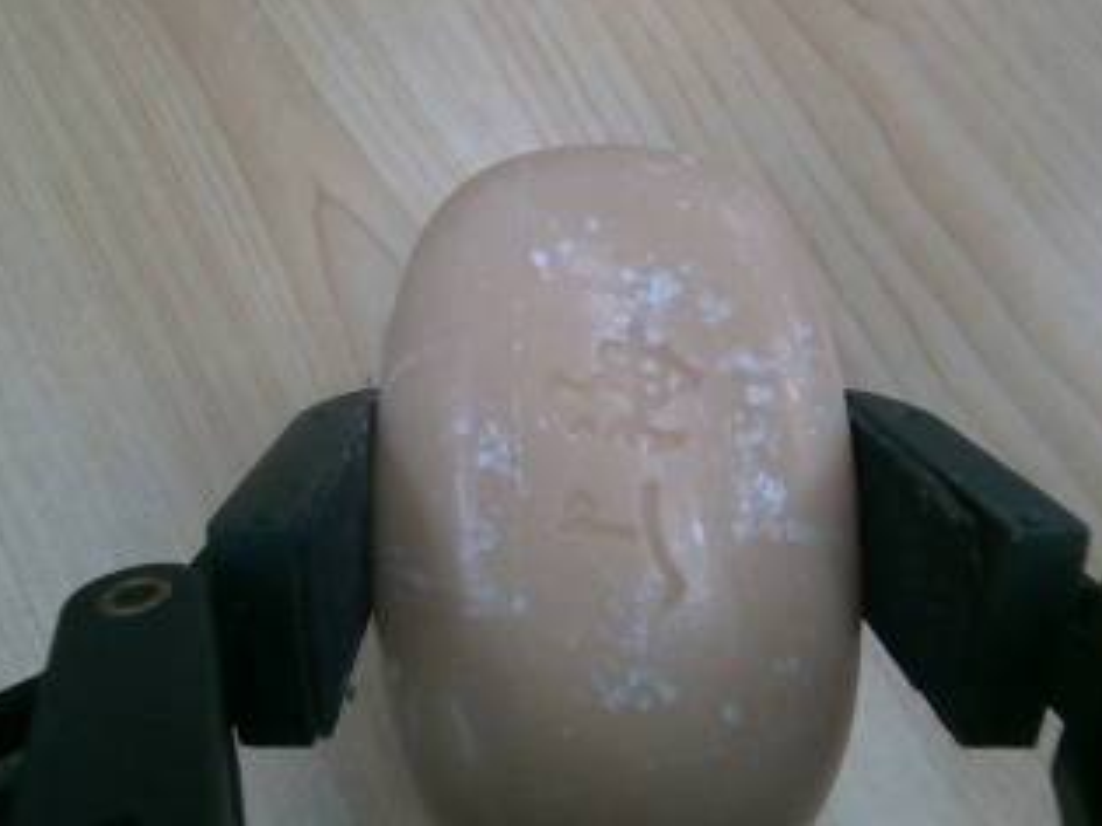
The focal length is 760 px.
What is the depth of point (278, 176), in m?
0.154
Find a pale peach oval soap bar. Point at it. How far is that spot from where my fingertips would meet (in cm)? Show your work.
Where the fingertips would meet: pixel (607, 463), depth ≈ 11.2 cm
Pale peach oval soap bar: pixel (617, 537), depth ≈ 7.5 cm
Forward = object depth - fingertip depth = 7.5 - 11.2 = -3.7 cm
Right of the fingertips ≈ -0.2 cm
Down from the fingertips ≈ 0.5 cm
Total distance = √(forward² + right² + down²) = √((-3.7)² + (-0.2)² + 0.5²) = 3.7 cm
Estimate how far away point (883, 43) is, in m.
0.170
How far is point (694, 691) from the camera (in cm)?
7.2
